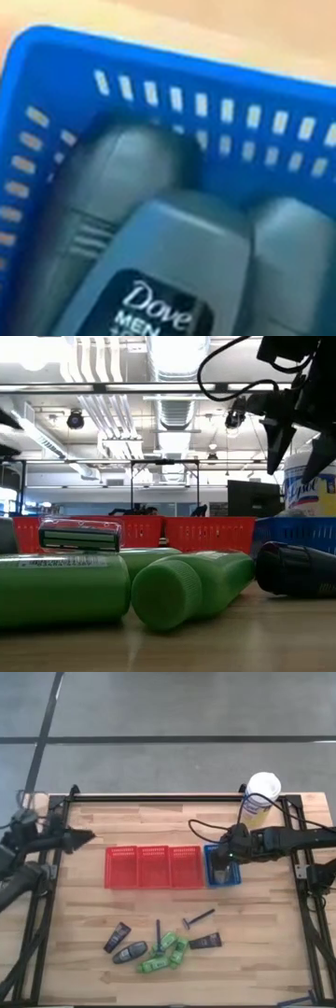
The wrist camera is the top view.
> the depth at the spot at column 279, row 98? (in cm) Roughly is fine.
18 centimeters
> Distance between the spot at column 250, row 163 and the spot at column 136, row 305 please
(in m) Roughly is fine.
0.07 meters
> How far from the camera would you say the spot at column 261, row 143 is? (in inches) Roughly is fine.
8 inches
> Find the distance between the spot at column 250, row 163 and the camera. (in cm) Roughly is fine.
21 centimeters
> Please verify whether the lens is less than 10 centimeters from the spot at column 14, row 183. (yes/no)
no
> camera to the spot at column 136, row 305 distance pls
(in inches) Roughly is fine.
6 inches
